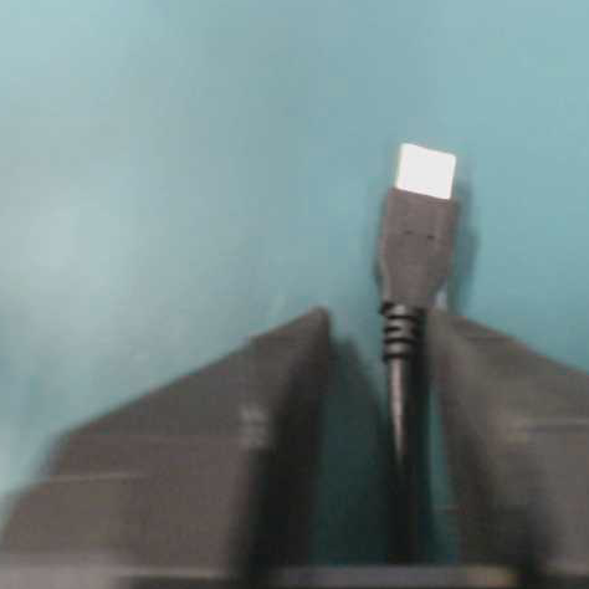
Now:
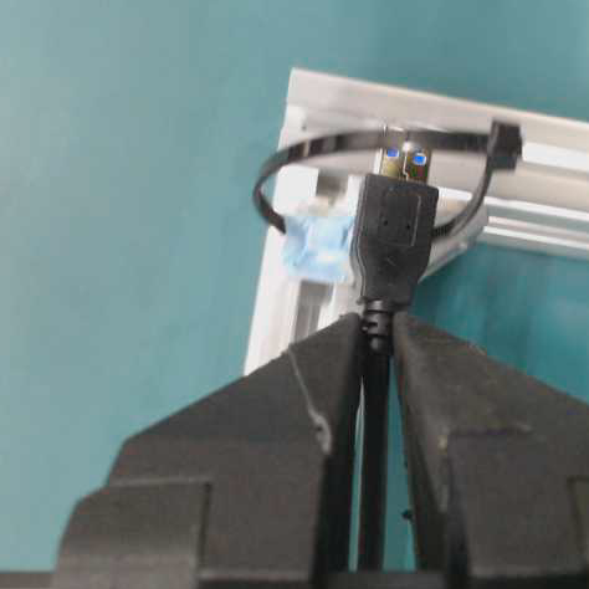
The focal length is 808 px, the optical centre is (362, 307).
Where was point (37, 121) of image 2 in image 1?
out of view
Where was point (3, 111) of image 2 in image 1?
out of view
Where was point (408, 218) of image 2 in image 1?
moved
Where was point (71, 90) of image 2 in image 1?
out of view
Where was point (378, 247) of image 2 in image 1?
moved
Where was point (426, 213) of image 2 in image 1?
moved
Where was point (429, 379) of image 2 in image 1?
on the gripper
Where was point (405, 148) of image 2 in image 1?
moved
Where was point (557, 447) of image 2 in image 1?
on the gripper
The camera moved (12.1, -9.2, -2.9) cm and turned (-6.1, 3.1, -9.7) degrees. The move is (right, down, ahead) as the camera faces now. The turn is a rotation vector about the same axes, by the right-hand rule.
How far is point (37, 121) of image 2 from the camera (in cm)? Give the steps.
Match in image 1: out of view, so can't triangulate
Depth by eye ≈ 23.2 cm
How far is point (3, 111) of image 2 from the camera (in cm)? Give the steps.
Match in image 1: out of view, so can't triangulate
Depth by eye ≈ 23.1 cm
